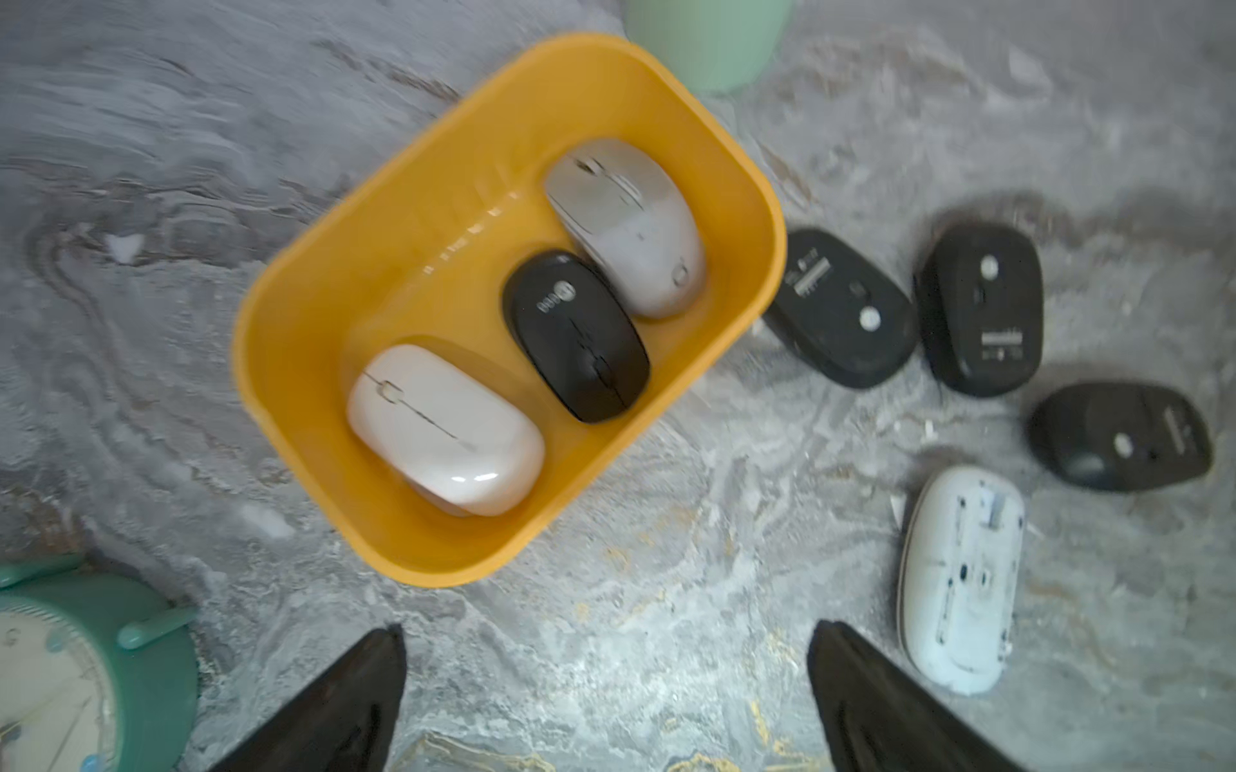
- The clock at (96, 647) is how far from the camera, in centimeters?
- The distance between the lens and the clock at (96, 647) is 19.9cm.
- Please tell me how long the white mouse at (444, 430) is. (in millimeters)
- The estimate for the length of the white mouse at (444, 430) is 108mm.
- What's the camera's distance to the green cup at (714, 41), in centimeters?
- The estimated depth of the green cup at (714, 41) from the camera is 24.0cm.
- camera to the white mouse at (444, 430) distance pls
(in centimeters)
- The z-distance from the camera to the white mouse at (444, 430) is 22.1cm.
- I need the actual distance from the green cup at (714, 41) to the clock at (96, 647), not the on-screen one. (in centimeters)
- A string stretched from the green cup at (714, 41) to the clock at (96, 647) would measure 41.9cm.
